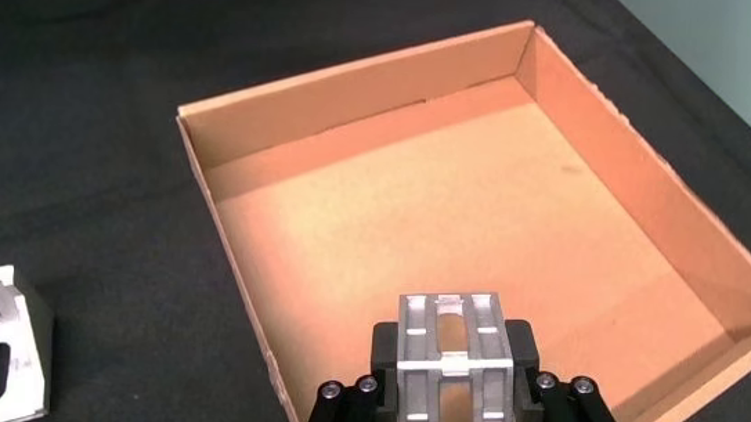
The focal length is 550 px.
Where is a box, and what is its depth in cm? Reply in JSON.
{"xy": [462, 163], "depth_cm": 29.7}
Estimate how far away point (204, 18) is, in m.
0.33
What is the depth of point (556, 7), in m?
0.40
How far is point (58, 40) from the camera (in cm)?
30.0
